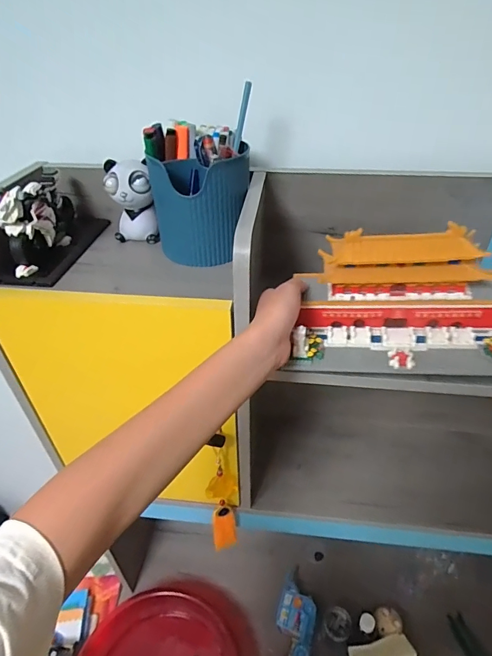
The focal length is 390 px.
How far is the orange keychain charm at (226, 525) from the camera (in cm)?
67.2
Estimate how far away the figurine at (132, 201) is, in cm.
51.3
